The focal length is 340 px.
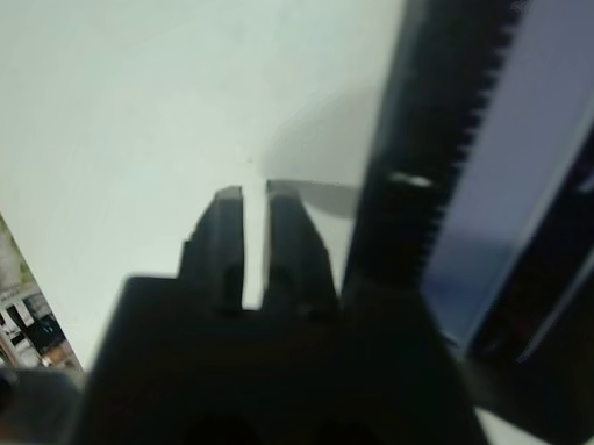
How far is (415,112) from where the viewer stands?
3.39 inches

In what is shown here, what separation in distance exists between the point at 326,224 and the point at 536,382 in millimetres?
70

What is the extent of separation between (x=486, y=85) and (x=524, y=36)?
10 mm

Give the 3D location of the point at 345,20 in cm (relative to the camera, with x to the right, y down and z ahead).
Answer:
(1.2, -4.9, 8.5)

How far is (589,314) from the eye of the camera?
85 millimetres

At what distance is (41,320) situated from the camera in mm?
3144

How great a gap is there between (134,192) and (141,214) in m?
0.014

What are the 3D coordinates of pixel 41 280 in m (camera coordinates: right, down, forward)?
(-0.342, 0.079, 0.420)

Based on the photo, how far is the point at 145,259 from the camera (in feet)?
0.687

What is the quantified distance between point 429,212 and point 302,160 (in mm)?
40

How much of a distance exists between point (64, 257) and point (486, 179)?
0.356 meters

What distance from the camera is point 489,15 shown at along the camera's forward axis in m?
0.071

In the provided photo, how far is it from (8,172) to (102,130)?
0.224 meters

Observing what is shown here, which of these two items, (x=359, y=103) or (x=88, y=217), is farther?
(x=88, y=217)

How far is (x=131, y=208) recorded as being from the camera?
19.2 centimetres

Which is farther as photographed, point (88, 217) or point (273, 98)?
point (88, 217)

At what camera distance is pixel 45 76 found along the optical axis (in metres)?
0.184

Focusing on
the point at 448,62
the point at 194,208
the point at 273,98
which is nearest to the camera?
the point at 448,62

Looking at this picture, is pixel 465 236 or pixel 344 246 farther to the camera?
pixel 344 246

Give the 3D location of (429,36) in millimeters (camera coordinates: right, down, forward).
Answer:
(28, -40, 78)

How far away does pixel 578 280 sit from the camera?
3.29 inches

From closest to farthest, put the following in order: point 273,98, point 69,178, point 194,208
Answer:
point 273,98
point 194,208
point 69,178

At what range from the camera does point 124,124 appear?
15.8 centimetres
